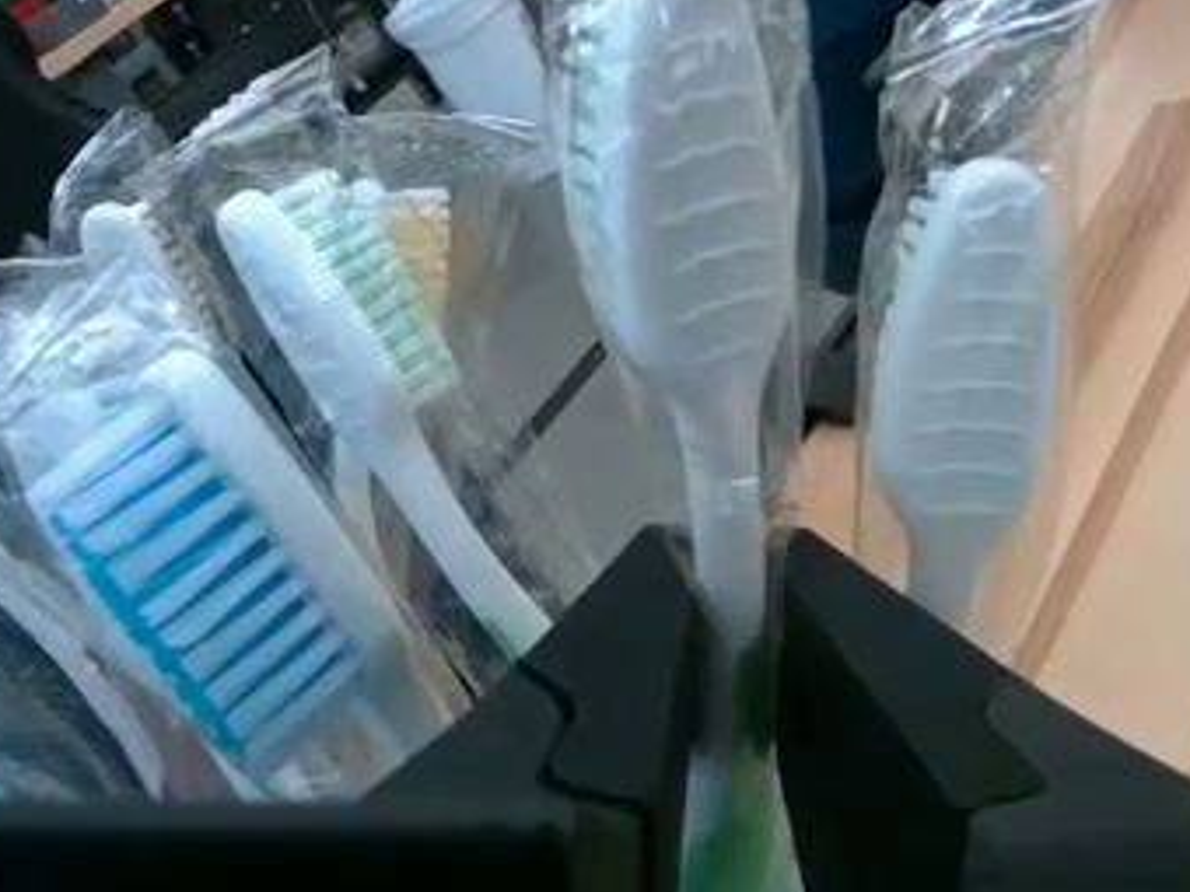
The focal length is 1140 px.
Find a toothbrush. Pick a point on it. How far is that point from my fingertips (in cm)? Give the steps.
Where the fingertips would meet: pixel (730, 573), depth ≈ 10.9 cm
Toothbrush: pixel (964, 344), depth ≈ 8.9 cm
Forward = object depth - fingertip depth = 8.9 - 10.9 = -2.0 cm
Right of the fingertips ≈ 1.7 cm
Down from the fingertips ≈ -2.1 cm
Straight-line distance = √(forward² + right² + down²) = √((-2.0)² + 1.7² + (-2.1)²) = 3.4 cm
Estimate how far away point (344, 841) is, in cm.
3.4
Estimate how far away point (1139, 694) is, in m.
0.24
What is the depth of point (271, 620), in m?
0.10
